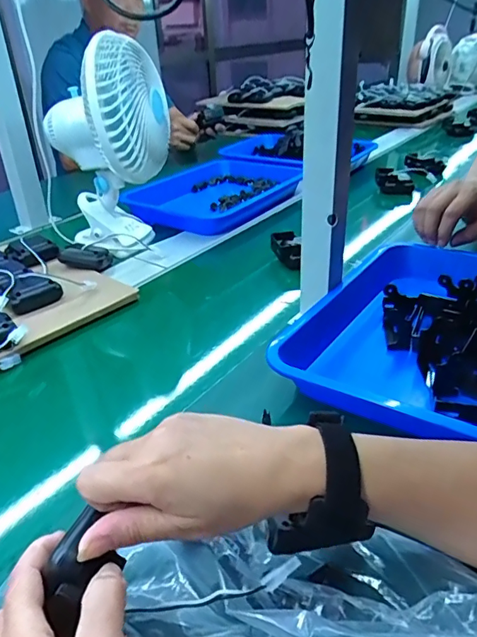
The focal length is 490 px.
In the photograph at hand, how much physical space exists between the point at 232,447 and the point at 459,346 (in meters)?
0.33

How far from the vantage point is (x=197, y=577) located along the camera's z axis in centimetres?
33.4

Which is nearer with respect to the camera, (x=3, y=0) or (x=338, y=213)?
(x=338, y=213)

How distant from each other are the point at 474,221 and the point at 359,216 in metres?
0.43

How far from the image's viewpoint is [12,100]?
866 millimetres

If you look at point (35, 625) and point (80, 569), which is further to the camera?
point (80, 569)

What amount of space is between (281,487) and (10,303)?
50.6 cm

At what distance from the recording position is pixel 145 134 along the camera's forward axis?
74.1 centimetres

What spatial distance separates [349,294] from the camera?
79.5cm

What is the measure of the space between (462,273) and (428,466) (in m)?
0.45

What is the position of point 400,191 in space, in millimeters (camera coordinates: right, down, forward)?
(354, -277, 1081)

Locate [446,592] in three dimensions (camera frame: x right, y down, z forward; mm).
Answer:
(124, 163, 294)

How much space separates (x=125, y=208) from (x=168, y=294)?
0.19 metres

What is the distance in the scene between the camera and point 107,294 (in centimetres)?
70.9

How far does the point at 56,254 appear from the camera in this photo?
2.602 feet

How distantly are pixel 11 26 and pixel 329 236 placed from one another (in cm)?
242.1

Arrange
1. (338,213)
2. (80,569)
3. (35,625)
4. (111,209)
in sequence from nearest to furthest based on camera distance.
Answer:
1. (35,625)
2. (80,569)
3. (338,213)
4. (111,209)

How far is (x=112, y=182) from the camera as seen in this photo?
83.5cm

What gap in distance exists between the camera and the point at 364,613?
0.30 metres

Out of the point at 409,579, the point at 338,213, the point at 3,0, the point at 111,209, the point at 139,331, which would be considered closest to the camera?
the point at 409,579

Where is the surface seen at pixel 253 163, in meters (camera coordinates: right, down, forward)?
(0.036, -0.374, 1.199)

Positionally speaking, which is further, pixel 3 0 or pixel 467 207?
pixel 3 0

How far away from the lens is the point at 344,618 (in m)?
0.30
